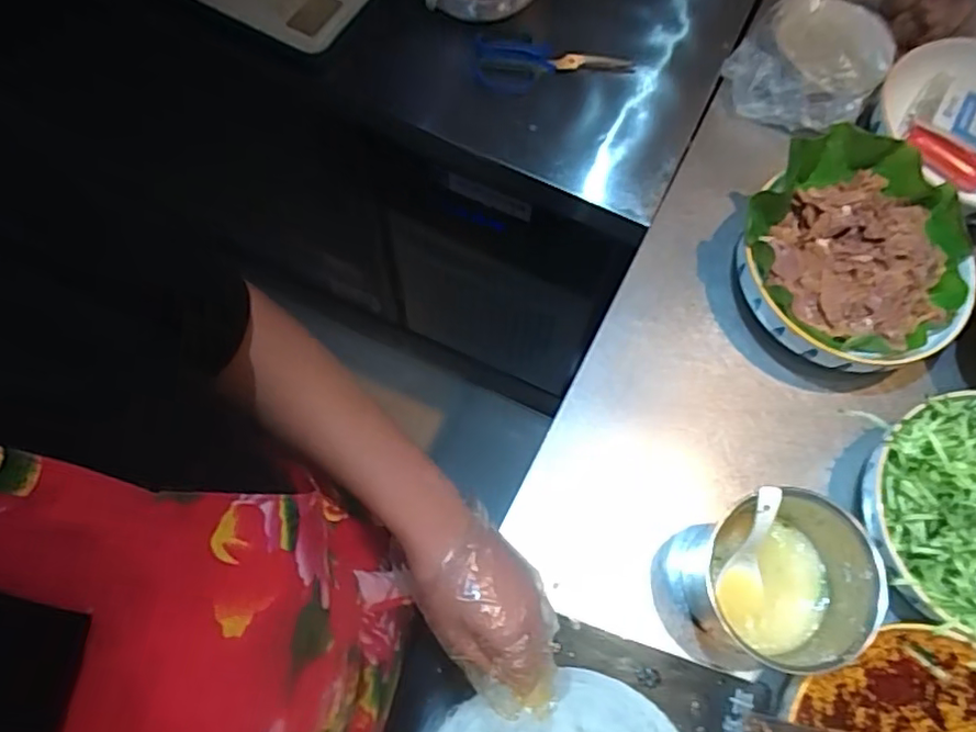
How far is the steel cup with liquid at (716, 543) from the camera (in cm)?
56.7
